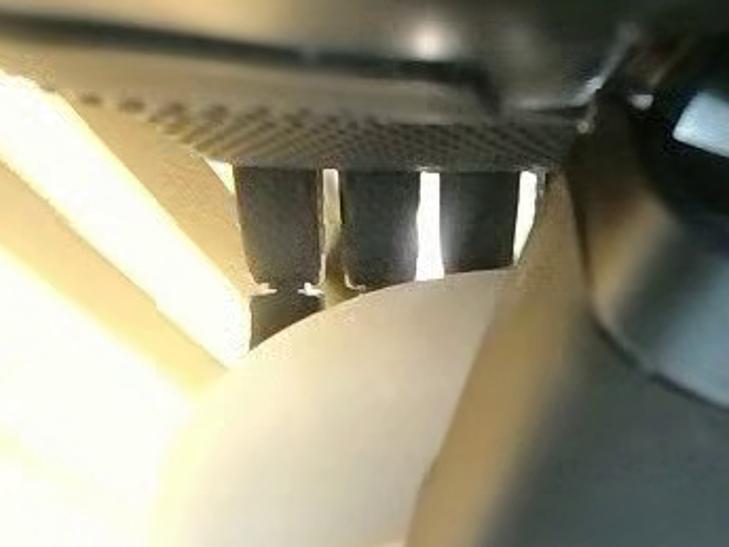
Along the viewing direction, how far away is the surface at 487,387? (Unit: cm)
It's roughly 6.4 cm from the lens.
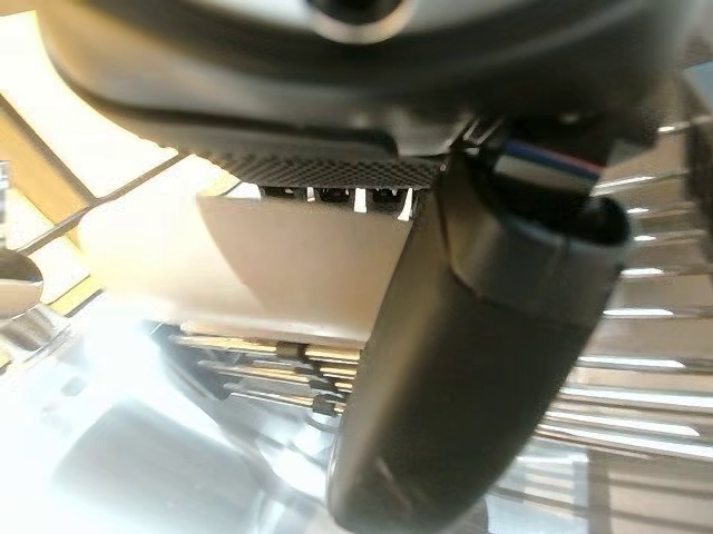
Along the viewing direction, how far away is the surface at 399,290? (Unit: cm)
It's roughly 6.7 cm from the lens.
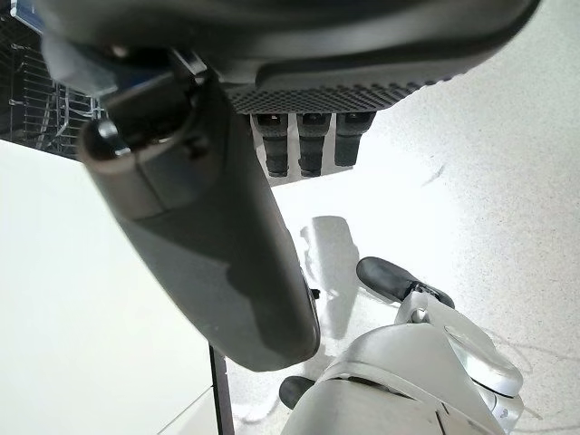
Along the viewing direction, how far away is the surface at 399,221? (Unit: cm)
It's roughly 62.7 cm from the lens.
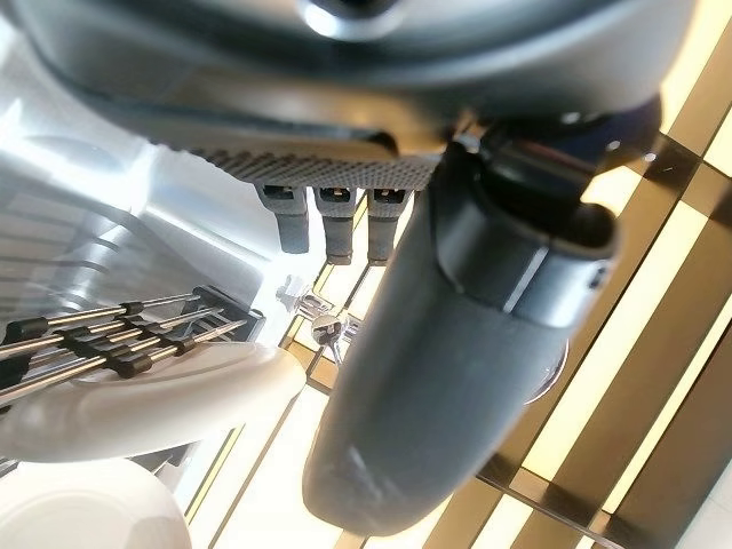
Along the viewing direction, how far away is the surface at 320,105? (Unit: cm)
It's roughly 4.8 cm from the lens.
